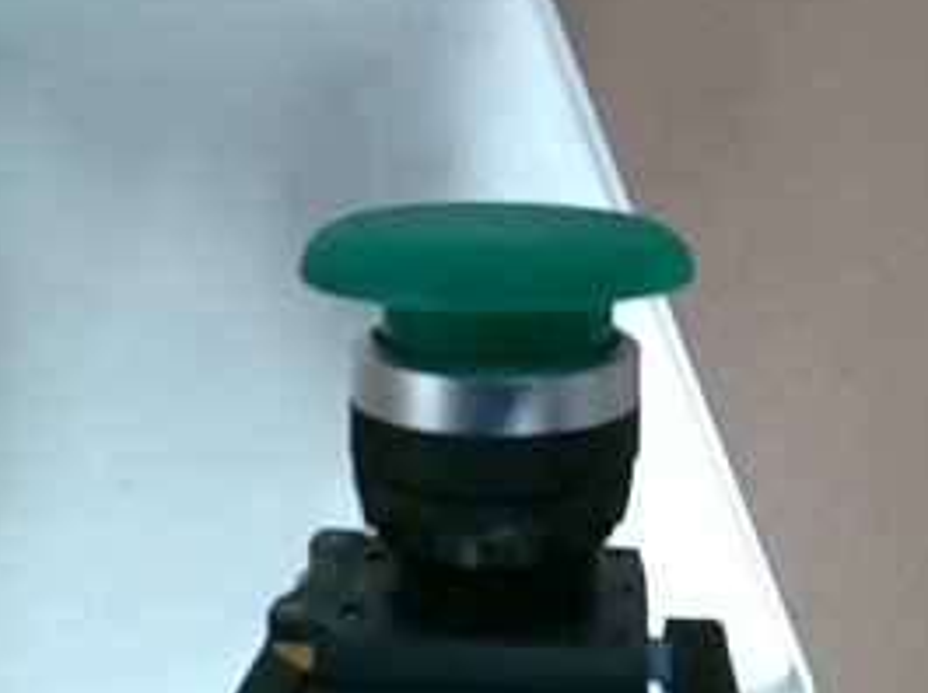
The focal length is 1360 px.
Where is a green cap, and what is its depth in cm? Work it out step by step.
Position in the image: (495, 260)
Opposite edges: (316, 288), (674, 288)
Apparent size = 674 - 316 = 358 px
True size ≈ 3.7 cm
Depth = focal length × true size / apparent size = 1360 × 3.7 / 358 = 14.1 cm
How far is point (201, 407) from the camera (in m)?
0.288
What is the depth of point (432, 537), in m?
0.131
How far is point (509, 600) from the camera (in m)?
0.132
